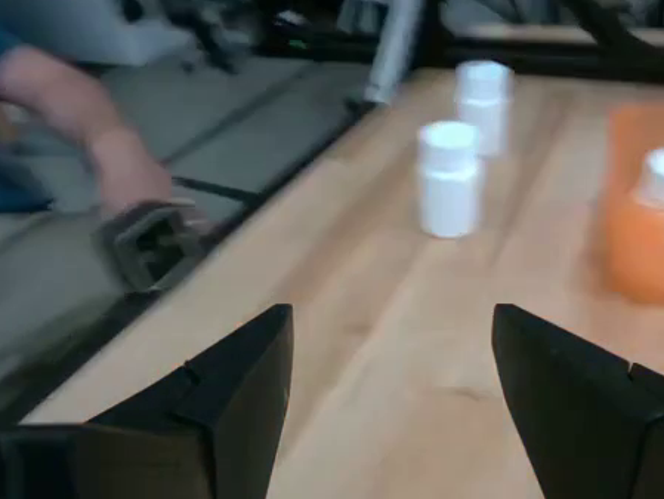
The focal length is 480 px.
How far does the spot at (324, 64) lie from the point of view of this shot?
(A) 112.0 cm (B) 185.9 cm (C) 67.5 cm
C
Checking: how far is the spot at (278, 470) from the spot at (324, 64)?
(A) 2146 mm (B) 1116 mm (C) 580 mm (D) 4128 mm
C
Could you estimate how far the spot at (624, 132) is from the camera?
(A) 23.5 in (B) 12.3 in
B
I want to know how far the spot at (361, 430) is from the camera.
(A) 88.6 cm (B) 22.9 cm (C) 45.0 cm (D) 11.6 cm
B
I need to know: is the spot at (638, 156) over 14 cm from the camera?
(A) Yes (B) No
A
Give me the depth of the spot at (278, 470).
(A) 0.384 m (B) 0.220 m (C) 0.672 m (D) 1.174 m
B
